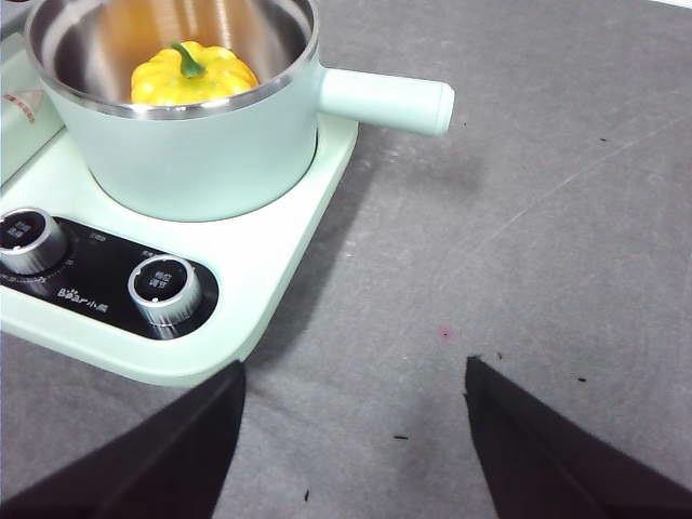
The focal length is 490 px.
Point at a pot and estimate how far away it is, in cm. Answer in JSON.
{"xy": [214, 159], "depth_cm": 26.4}
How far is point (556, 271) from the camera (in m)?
0.369
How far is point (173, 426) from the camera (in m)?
0.087
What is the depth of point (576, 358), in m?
0.330
